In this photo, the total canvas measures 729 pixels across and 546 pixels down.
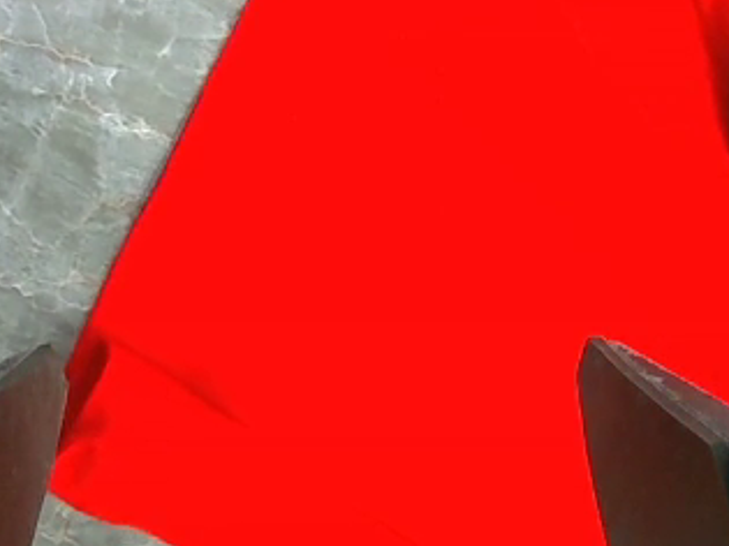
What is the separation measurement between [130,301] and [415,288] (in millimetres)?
120

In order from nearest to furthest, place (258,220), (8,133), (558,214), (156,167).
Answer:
(8,133) < (156,167) < (258,220) < (558,214)

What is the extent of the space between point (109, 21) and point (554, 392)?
24.4 cm

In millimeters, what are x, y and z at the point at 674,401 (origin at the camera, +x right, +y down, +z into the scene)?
(39, 16, 115)

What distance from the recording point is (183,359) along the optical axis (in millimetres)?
283

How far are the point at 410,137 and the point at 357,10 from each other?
0.053 metres

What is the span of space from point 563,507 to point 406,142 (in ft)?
0.574

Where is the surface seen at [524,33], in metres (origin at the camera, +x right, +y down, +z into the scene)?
(0.072, -0.108, 0.412)

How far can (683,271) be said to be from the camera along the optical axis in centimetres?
48.6

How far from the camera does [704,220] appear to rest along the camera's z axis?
506 millimetres

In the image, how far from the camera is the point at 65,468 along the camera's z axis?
0.254m

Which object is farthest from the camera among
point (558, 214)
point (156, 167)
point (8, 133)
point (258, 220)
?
point (558, 214)

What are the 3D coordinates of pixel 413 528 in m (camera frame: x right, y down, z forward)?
(0.018, 0.096, 0.343)

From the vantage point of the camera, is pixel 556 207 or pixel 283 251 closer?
pixel 283 251

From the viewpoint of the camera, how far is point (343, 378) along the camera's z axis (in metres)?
0.325

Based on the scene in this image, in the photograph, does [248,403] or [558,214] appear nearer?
[248,403]

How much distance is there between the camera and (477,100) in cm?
38.7

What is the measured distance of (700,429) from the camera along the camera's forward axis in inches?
4.11

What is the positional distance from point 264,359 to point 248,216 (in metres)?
0.048

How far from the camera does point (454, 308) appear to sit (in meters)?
0.366

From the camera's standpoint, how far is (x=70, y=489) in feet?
0.840

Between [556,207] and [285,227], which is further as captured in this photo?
[556,207]
